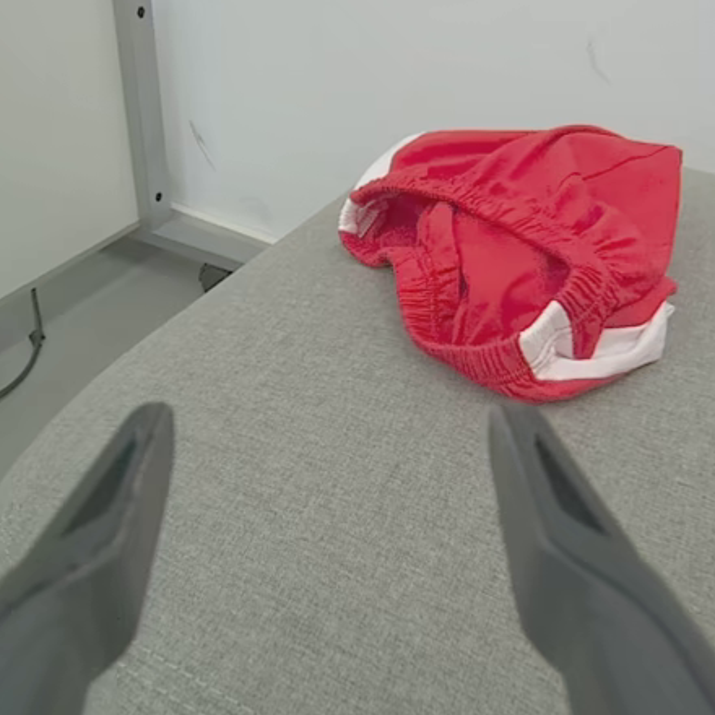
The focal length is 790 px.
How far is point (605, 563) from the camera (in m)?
0.08
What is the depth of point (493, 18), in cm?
69.6
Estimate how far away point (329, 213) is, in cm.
46.7
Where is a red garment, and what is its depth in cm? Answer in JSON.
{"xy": [515, 223], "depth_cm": 35.3}
